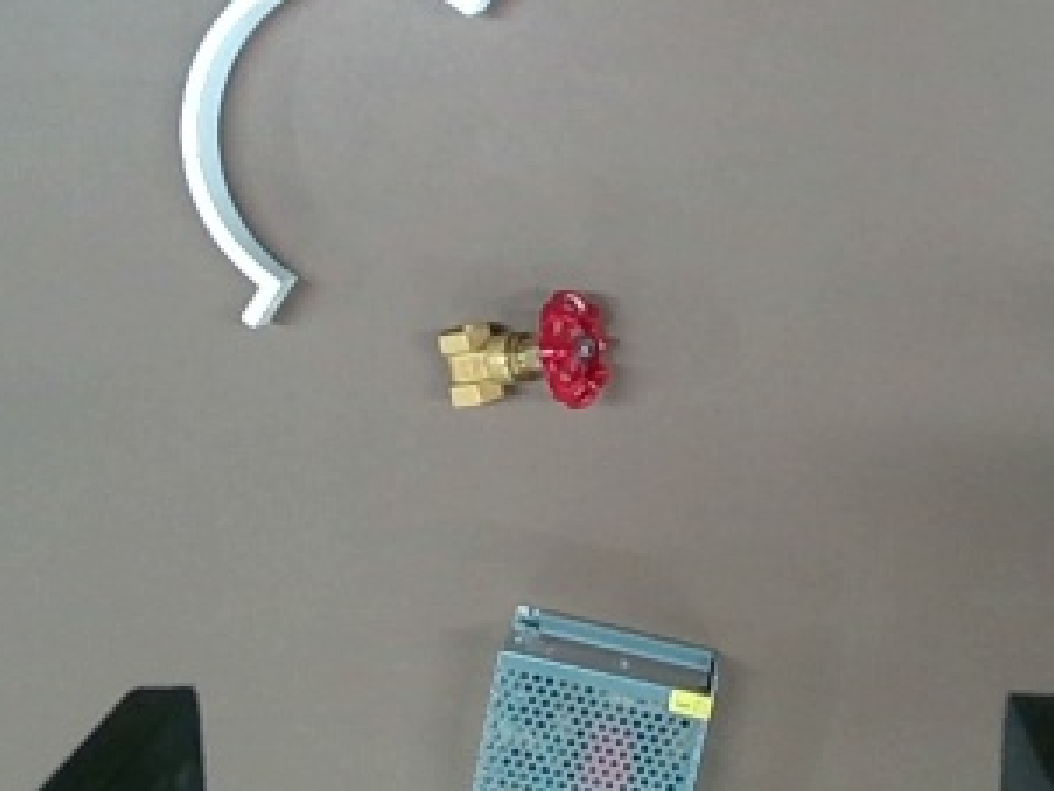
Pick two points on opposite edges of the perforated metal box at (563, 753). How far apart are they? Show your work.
Real span ≈ 10.0 cm
Edge pixels: (484, 736), (696, 783)
Span in the image = √((696 - 484)² + (783 - 736)²) = 217 px
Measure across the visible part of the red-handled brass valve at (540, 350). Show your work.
Real span ≈ 7.7 cm
Edge pixels: (439, 350), (611, 350)
Span in the image = 611 - 439 = 172 px
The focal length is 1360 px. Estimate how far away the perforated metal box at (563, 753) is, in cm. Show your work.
Depth = focal length · real span / span in the image = 1360 · 10.0 / 217 = 62.7 cm
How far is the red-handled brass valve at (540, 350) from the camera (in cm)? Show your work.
Depth = focal length · real span / span in the image = 1360 · 7.7 / 172 = 60.9 cm
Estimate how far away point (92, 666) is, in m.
0.664
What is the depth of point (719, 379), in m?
0.626
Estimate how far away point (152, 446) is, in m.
0.648
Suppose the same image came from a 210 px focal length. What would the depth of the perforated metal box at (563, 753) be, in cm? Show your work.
Depth = focal length · real span / span in the image = 210 · 10.0 / 217 = 9.7 cm
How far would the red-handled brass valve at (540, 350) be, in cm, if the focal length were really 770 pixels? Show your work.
Depth = focal length · real span / span in the image = 770 · 7.7 / 172 = 34.5 cm
